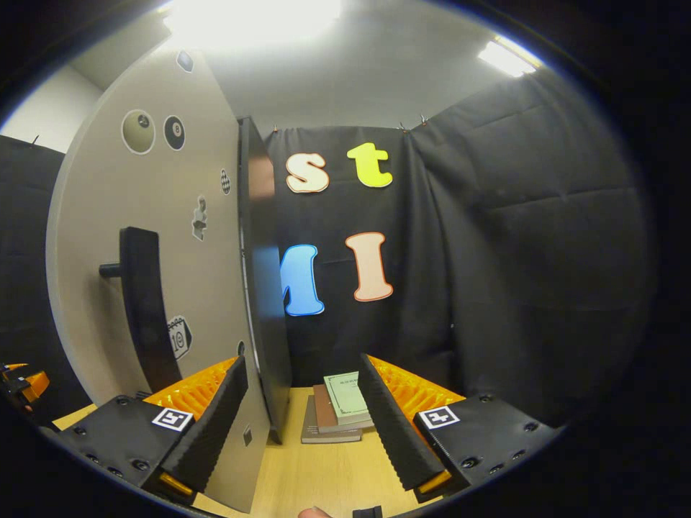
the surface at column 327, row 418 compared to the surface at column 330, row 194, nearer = The surface at column 327, row 418.
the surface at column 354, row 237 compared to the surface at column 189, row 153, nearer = The surface at column 189, row 153.
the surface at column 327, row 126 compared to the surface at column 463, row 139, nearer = The surface at column 463, row 139.
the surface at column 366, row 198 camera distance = 923 millimetres.
